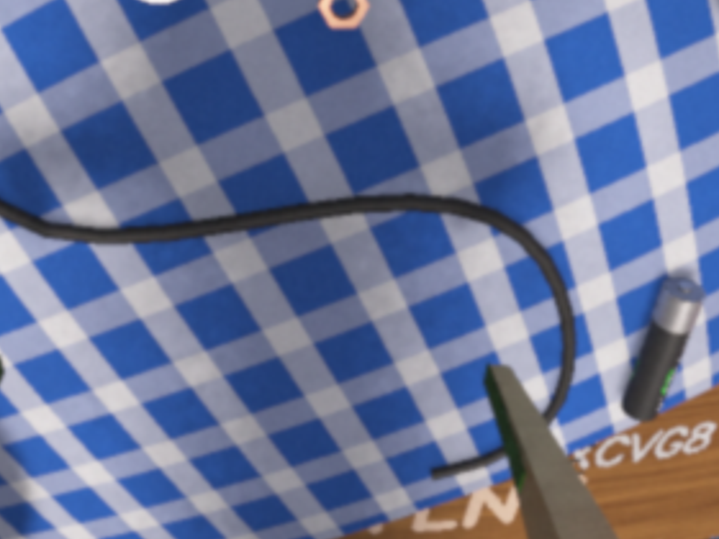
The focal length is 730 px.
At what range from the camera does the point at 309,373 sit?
216mm

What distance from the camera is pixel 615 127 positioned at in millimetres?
182

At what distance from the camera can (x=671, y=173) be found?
0.192 metres

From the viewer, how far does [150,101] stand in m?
0.163

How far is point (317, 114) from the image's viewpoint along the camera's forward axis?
0.170 m

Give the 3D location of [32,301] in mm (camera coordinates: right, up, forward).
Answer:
(-92, -12, 192)

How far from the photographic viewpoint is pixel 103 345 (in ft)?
0.666

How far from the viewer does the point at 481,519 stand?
10.85 inches

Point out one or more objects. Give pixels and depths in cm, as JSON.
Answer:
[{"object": "battery", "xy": [663, 347], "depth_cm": 21.3}, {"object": "nut", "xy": [350, 16], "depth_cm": 15.4}]

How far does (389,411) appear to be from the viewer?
0.753 feet
